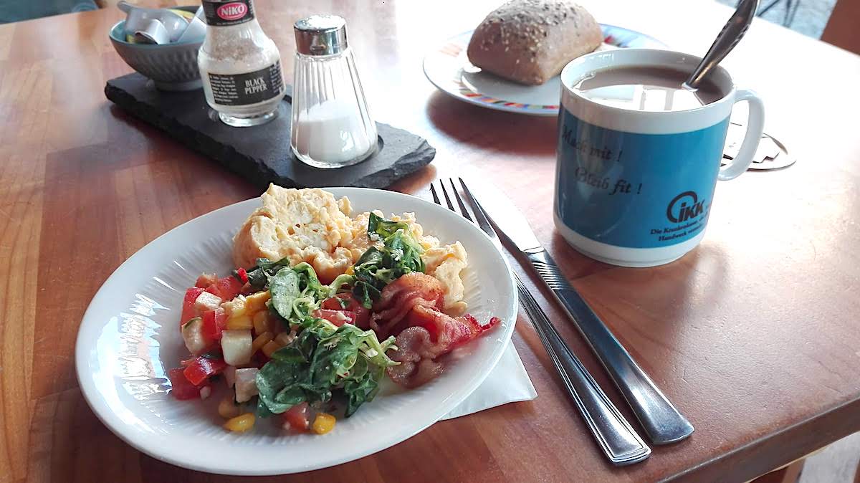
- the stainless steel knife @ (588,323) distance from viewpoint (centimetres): 42.7
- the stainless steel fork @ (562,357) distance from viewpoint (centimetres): 41.1
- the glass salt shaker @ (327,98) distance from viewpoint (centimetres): 57.5
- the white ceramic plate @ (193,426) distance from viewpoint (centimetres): 36.8
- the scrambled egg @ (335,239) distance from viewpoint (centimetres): 45.5
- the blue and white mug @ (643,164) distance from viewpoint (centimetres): 43.0
